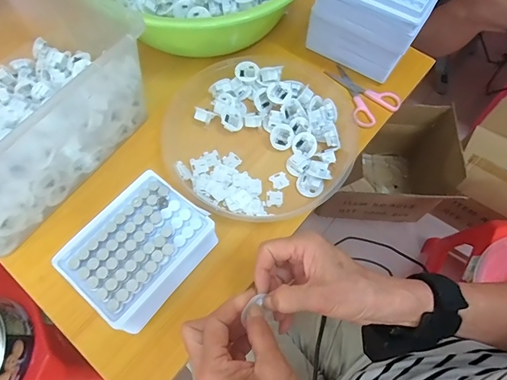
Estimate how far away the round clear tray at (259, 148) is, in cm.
45.5
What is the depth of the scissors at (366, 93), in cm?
50.6
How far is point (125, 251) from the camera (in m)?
0.339
